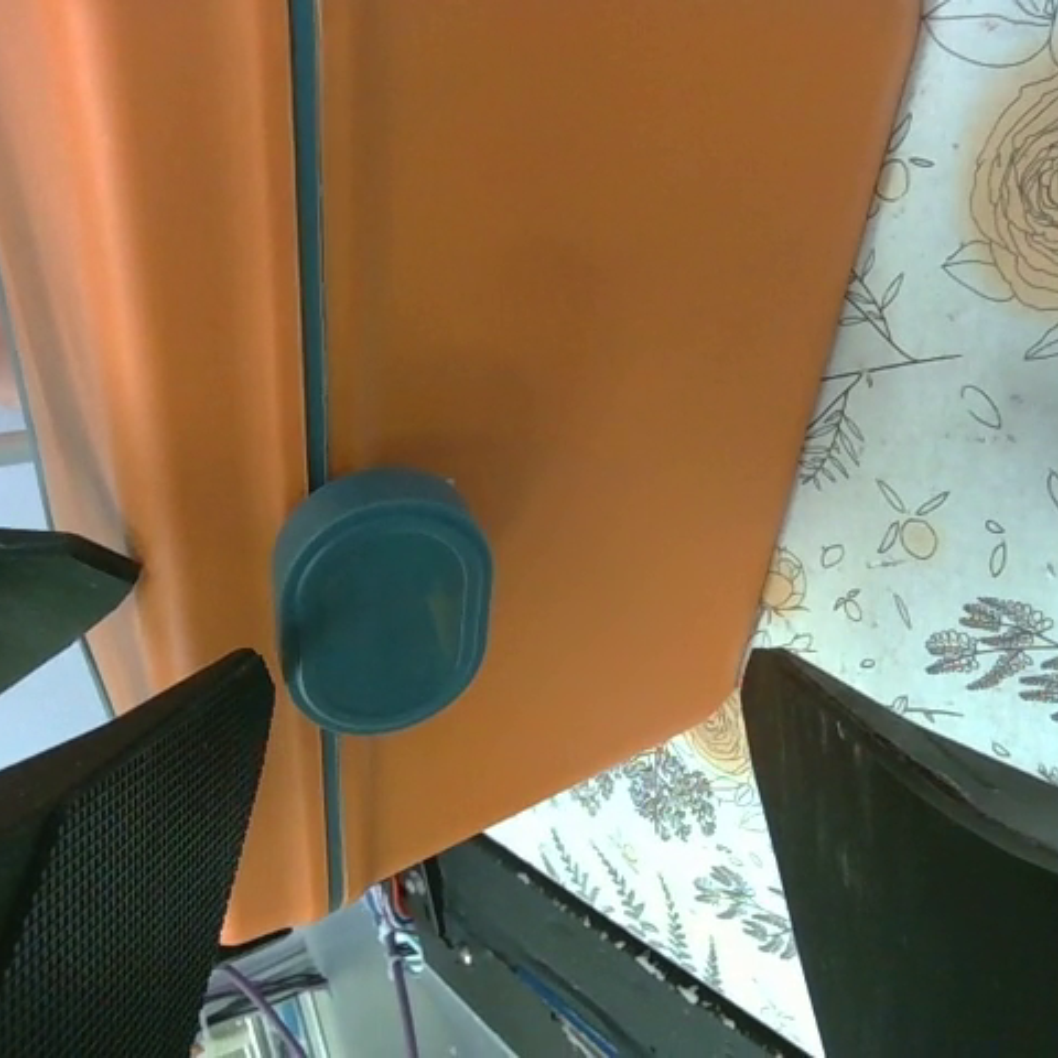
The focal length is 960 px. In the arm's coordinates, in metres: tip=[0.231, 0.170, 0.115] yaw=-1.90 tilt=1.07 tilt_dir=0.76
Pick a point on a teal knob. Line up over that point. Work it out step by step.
Teal knob: pixel (384, 552)
Where the gripper would land: (953, 503)
Offset right in the picture ≈ -0.014 m
Offset up in the picture ≈ 0.016 m, after correcting for the viewing angle (in raw pixels, the point is below the landing spot)
Picture right, in the arm's axes = (cos(yaw), sin(yaw)) = (cos(-1.90), sin(-1.90)) = (-0.323, -0.946)
Picture up, in the arm's axes = (-sin(yaw), cos(yaw)) = (0.946, -0.323)
Move = offset right × picture right + offset up × picture up = -0.014 × (-0.323, -0.946) + 0.016 × (0.946, -0.323) = (0.020, 0.008) m
Goal = tip + move = (0.231, 0.170) + (0.020, 0.008) = (0.251, 0.178) m
Distance to move = √(0.020² + 0.008²) = 0.022 m
Lined up to begin with (within 0.02 m)? 0.022 ≥ 0.02, so no
